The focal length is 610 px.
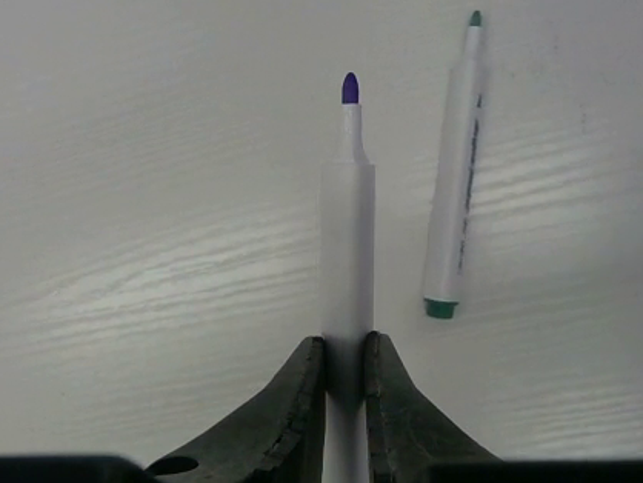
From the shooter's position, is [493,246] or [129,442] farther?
[129,442]

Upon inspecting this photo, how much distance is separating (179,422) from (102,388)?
0.111 feet

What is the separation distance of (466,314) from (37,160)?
17.8cm

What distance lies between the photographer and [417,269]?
225mm

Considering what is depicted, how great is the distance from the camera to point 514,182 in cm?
21.9

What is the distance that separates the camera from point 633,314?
0.696 feet

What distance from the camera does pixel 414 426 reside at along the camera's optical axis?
8.8 centimetres

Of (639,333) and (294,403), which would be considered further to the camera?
(639,333)

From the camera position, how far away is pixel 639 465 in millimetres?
33

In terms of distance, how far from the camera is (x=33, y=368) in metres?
0.25

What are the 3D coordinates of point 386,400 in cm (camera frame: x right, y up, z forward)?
(1.1, -2.6, 9.9)

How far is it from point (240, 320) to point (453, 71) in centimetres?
12.3

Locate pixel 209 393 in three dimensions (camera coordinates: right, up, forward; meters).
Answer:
(-0.043, -0.059, 0.238)

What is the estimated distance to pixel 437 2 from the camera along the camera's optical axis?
225 mm

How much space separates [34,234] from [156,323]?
0.06 metres

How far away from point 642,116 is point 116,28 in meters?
0.20

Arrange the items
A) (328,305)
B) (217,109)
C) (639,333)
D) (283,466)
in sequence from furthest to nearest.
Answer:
(217,109), (639,333), (328,305), (283,466)

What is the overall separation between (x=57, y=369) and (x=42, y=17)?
13.9cm

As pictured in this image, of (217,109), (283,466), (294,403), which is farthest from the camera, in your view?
(217,109)

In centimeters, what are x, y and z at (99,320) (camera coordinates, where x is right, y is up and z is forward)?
(-8.7, -3.2, 24.6)

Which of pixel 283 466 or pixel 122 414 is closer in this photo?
pixel 283 466

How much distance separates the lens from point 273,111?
0.770ft

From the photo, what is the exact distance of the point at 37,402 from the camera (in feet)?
0.82
